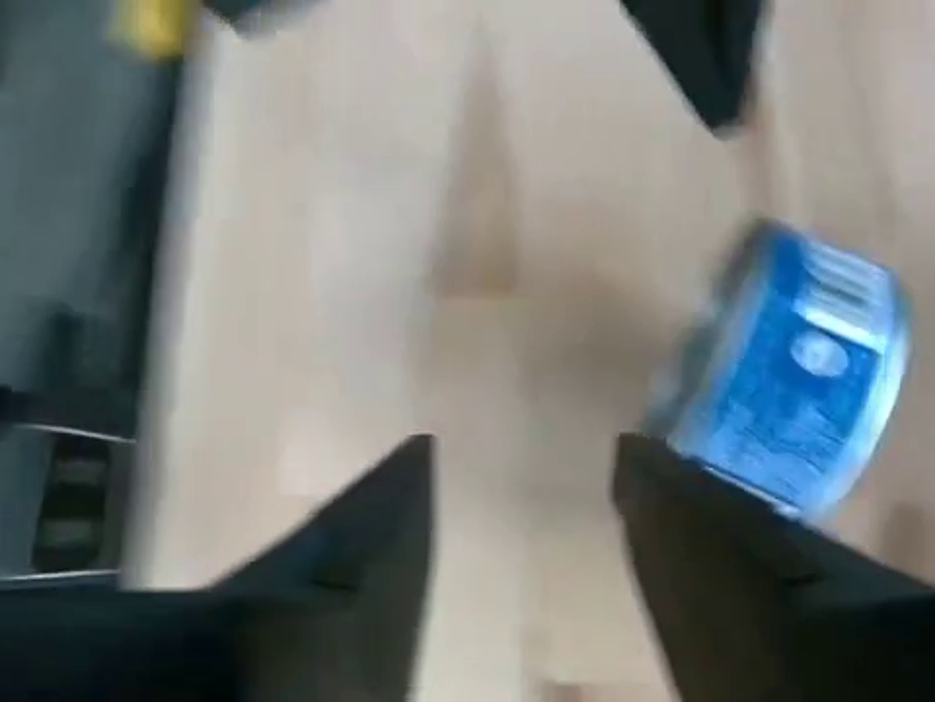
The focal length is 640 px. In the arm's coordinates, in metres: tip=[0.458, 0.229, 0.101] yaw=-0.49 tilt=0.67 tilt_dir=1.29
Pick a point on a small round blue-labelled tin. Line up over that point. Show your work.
Small round blue-labelled tin: at (778, 390)
Spot straight below the gripper: (556, 500)
Error right in the image ≈ 0.047 m
Error up in the image ≈ 0.015 m
Image right, in the arm's axes = (cos(yaw), sin(yaw)) = (cos(-0.49), sin(-0.49)) = (0.882, -0.471)
Image up, in the arm's axes = (-sin(yaw), cos(yaw)) = (0.471, 0.882)
Move = error right × image right + error up × image up = 0.047 × (0.882, -0.471) + 0.015 × (0.471, 0.882) = (0.049, -0.009) m
Target = tip + move = (0.458, 0.229) + (0.049, -0.009) = (0.507, 0.220) m
Length of the move = √(0.049² + (-0.009)²) = 0.050 m
Lined up already (within 0.02 m)? 0.050 ≥ 0.02, so no
